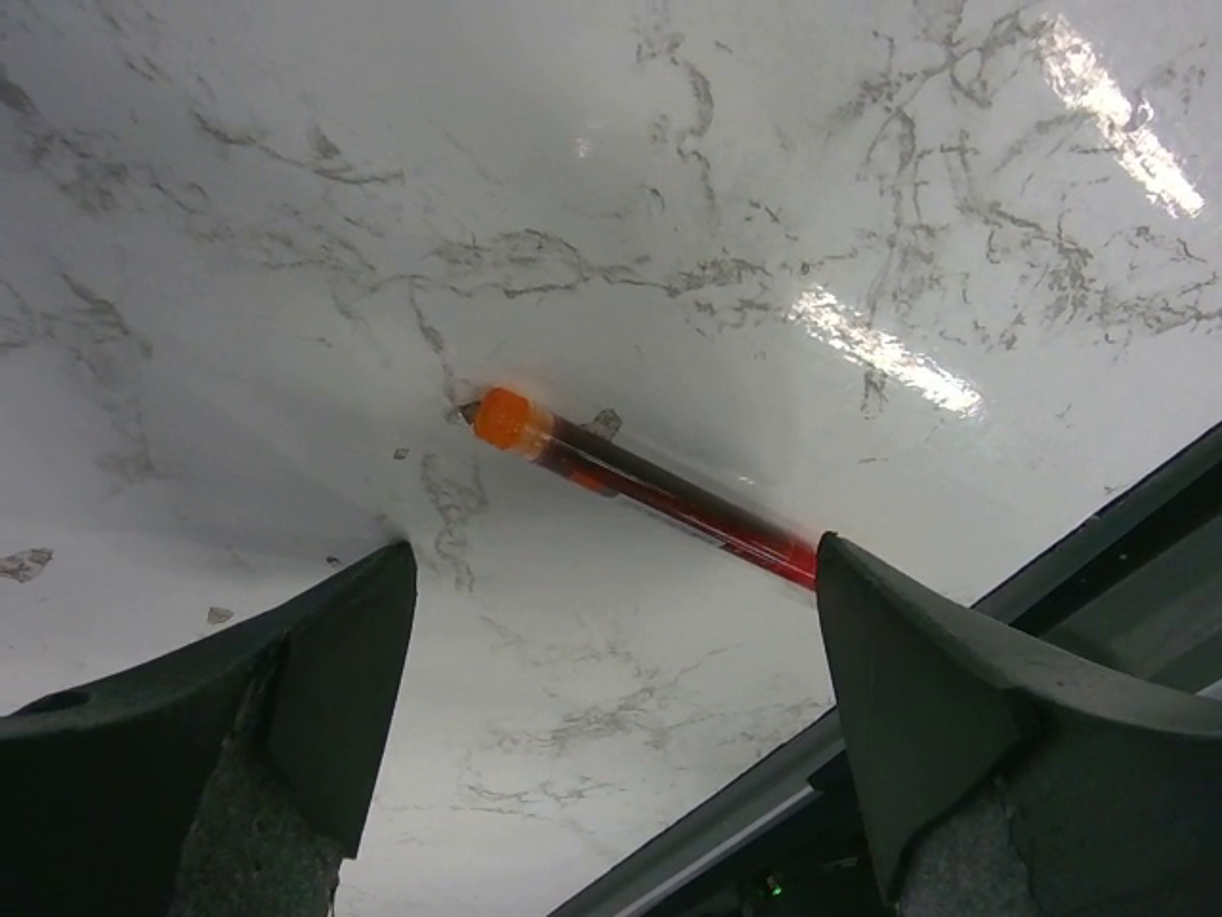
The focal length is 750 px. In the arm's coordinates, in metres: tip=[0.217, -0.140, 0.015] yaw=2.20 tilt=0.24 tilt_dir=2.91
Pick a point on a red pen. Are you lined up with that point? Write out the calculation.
Red pen: pixel (506, 421)
Spot straight below the gripper: (605, 522)
Error right in the picture ≈ -0.018 m
Error up in the picture ≈ 0.035 m
Picture right, in the arm's axes = (cos(yaw), sin(yaw)) = (cos(2.20), sin(2.20)) = (-0.589, 0.808)
Picture up, in the arm's axes = (-sin(yaw), cos(yaw)) = (-0.808, -0.589)
Move = error right × picture right + error up × picture up = -0.018 × (-0.589, 0.808) + 0.035 × (-0.808, -0.589) = (-0.018, -0.035) m
Target = tip + move = (0.217, -0.140) + (-0.018, -0.035) = (0.199, -0.175) m
Distance to move = √((-0.018)² + (-0.035)²) = 0.039 m
Lined up (within 0.02 m)? 0.039 ≥ 0.02, so no
